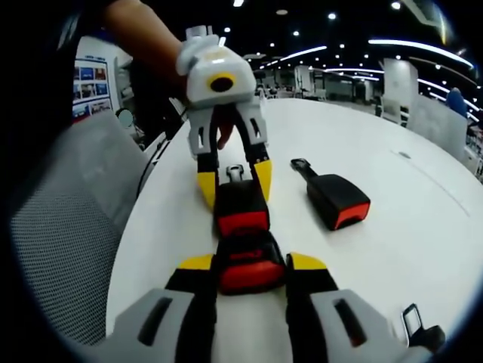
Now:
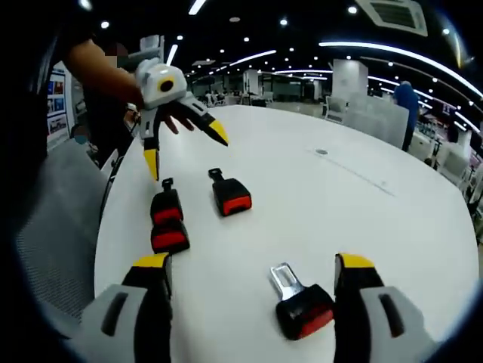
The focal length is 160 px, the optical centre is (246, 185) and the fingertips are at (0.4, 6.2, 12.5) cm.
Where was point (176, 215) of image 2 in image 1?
[261, 225]
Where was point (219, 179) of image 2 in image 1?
[312, 174]
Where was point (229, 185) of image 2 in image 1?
[339, 186]
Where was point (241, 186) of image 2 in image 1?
[355, 188]
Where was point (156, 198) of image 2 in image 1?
[221, 191]
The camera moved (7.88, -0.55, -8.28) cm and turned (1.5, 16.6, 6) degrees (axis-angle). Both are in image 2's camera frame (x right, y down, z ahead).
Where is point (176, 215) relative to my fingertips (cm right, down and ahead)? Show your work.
Same point in image 1: (261, 225)
Lens distortion: too large to triangulate
Depth by eye ≈ 21.0 cm
Right of the camera ≈ -10.1 cm
Down from the camera ≈ 4.2 cm
Offset = (right, down, depth) − fingertips = (-10.1, 4.2, 21.0) − (0.4, 6.2, 12.5) = (-10.5, -2.0, 8.5) cm
Between the fingers? no
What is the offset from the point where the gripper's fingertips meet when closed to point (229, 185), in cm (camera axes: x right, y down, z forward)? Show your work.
Same point in image 1: (339, 186)
Lens distortion: too large to triangulate
Depth by eye ≈ 25.6 cm
Right of the camera ≈ -2.9 cm
Down from the camera ≈ 0.0 cm
Offset = (right, down, depth) − fingertips = (-2.9, 0.0, 25.6) − (0.4, 6.2, 12.5) = (-3.3, -6.2, 13.1) cm
Between the fingers? no
